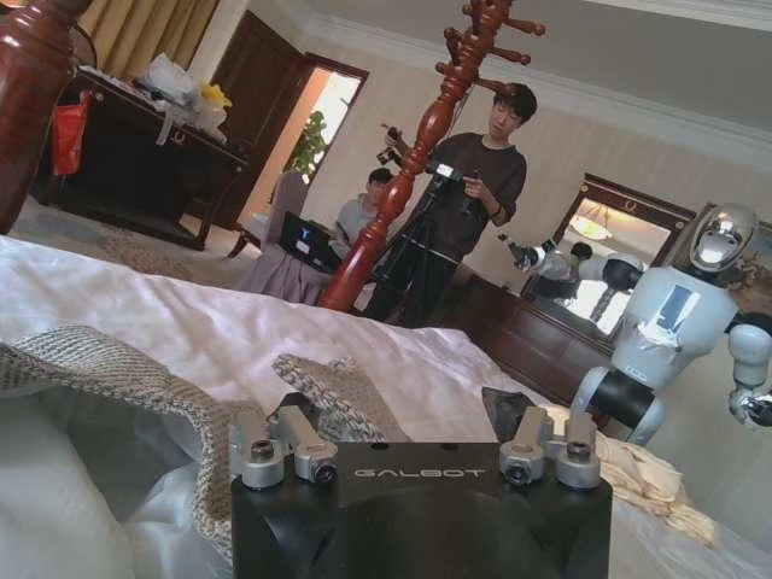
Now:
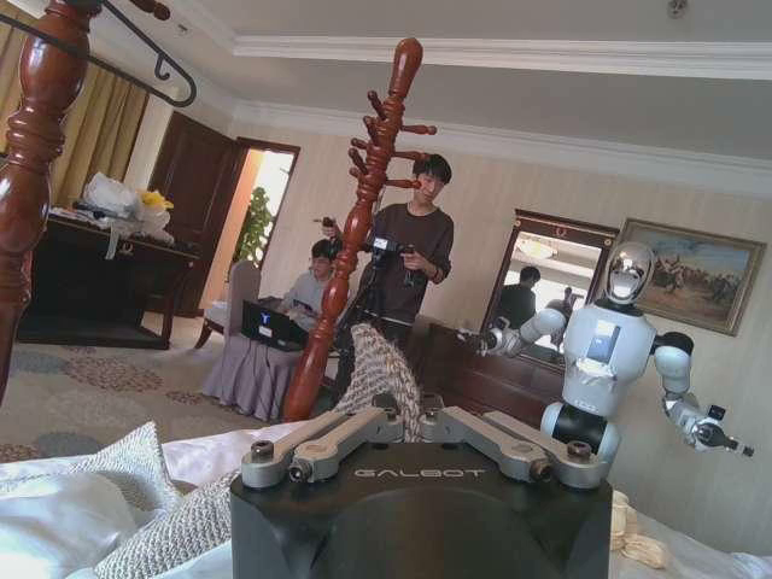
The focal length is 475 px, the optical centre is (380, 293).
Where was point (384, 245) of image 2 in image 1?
[448, 173]
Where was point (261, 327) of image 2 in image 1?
[299, 242]
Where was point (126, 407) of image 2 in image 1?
hidden
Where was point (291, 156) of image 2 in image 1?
[357, 81]
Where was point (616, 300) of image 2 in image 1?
[701, 267]
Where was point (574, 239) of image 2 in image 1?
[643, 216]
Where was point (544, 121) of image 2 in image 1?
[641, 81]
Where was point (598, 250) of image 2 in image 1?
[667, 233]
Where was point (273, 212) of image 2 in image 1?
[326, 141]
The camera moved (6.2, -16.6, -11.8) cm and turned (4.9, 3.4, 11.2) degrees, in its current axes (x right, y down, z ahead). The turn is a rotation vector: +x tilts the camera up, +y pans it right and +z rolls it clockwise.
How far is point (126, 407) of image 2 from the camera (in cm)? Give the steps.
Match in image 1: hidden, so can't triangulate
Depth by eye ≈ 245.0 cm
